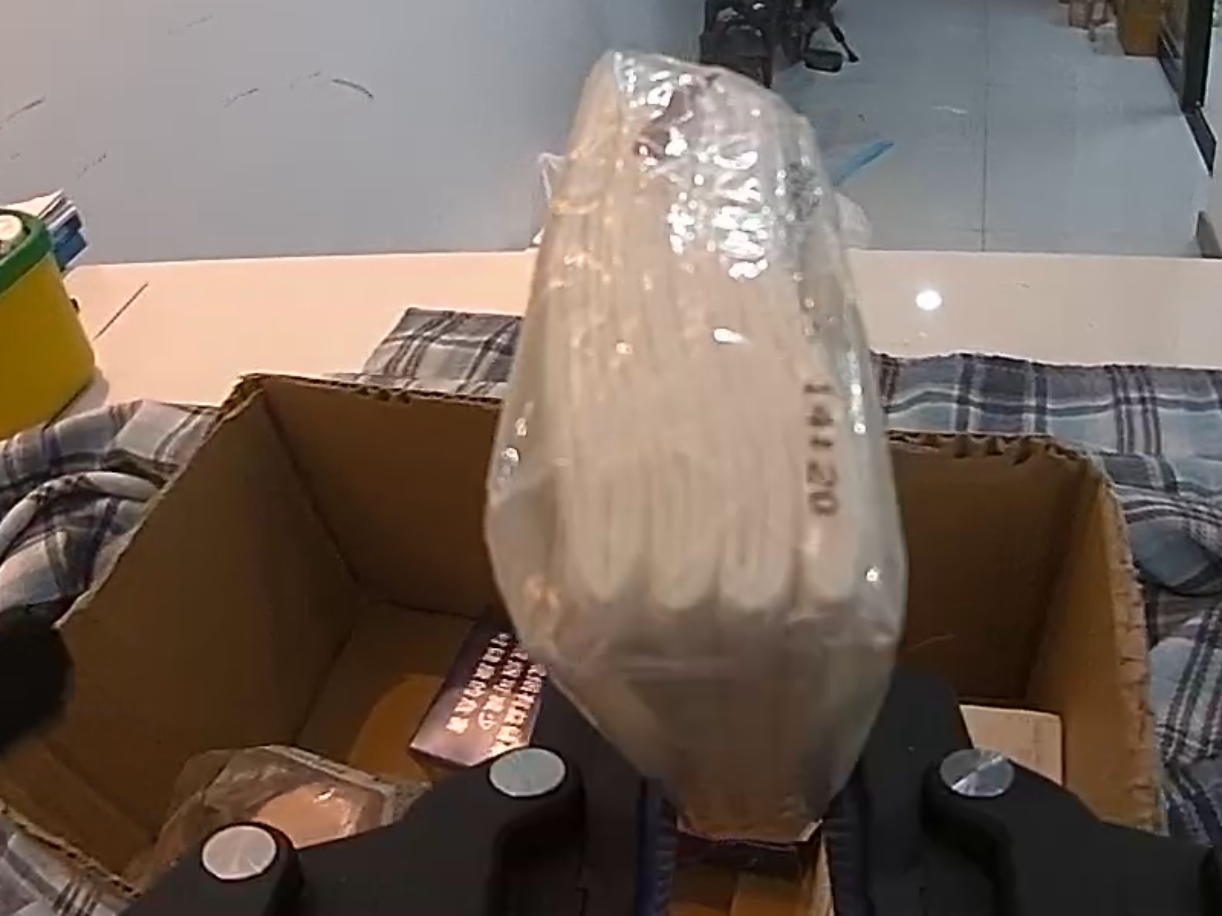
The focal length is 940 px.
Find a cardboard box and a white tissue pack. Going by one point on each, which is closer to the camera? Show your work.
Cardboard box: at (306, 583), depth ≈ 24.2 cm
White tissue pack: at (698, 548), depth ≈ 5.4 cm
Depths: 5.4 < 24.2
Answer: white tissue pack
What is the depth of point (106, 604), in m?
0.172
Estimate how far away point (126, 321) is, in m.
0.457
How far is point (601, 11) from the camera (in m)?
1.872
